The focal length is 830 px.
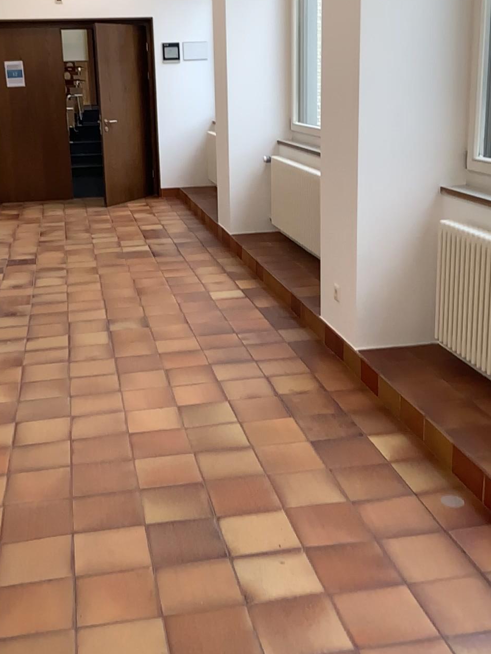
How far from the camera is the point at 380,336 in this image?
4.39 m

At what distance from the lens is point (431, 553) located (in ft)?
9.19

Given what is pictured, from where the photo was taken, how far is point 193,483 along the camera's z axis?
324cm

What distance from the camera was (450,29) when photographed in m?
3.92

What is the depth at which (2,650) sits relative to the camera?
2339 millimetres

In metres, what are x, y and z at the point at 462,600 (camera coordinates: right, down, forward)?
(0.64, 0.81, 2.57)

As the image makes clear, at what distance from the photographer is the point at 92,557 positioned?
9.08 ft

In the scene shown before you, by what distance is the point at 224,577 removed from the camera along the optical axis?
8.76 feet

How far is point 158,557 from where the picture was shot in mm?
2772

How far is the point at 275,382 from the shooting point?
427 cm

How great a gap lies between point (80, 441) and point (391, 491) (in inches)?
52.3

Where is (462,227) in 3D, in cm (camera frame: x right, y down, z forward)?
(98, -45, 376)

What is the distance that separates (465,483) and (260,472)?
778 millimetres

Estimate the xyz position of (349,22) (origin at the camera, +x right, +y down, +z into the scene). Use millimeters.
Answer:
(508, -1488, 3948)

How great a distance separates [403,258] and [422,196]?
1.07ft
